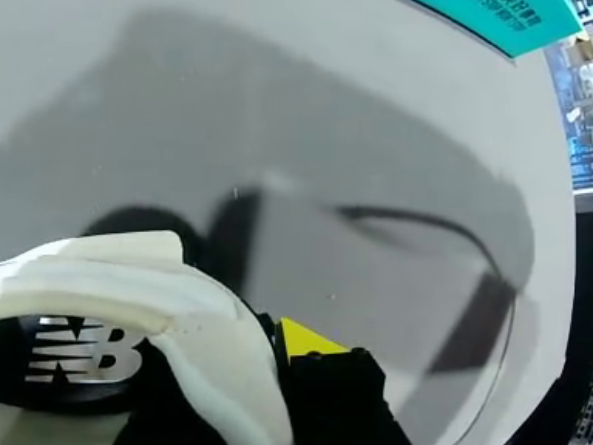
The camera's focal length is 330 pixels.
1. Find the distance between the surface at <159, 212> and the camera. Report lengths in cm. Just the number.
15.8
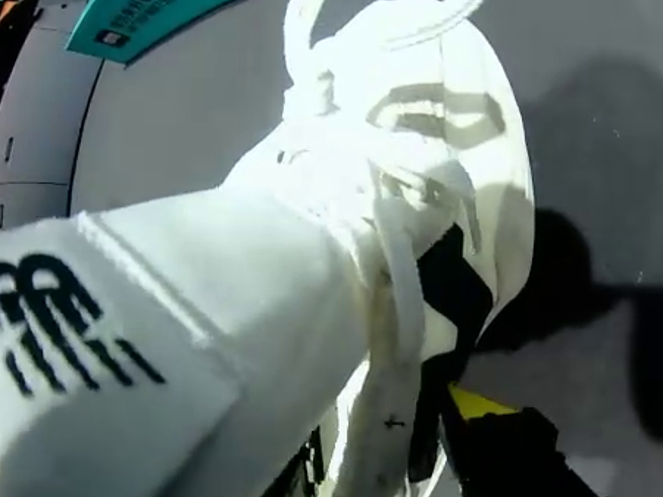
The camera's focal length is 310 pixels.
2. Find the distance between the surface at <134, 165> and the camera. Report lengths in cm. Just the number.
33.7
